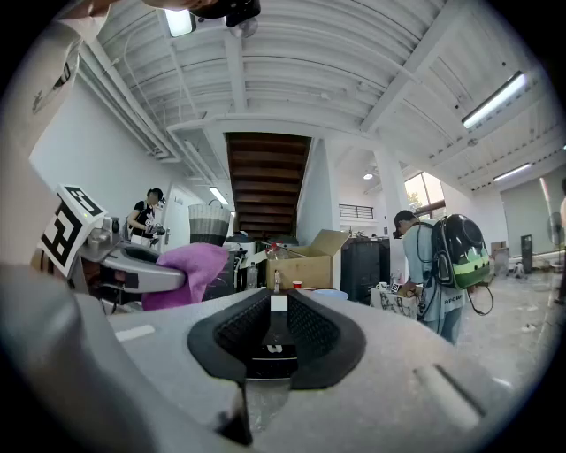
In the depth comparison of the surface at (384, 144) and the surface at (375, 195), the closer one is the surface at (384, 144).
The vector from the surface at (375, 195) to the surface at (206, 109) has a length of 530 centimetres.
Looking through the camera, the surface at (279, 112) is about 134 centimetres away.
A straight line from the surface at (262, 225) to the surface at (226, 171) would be 141 centimetres long.
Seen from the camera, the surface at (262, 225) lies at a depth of 310 centimetres.
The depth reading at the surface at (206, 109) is 128 centimetres.
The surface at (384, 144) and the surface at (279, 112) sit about 152 centimetres from each other.
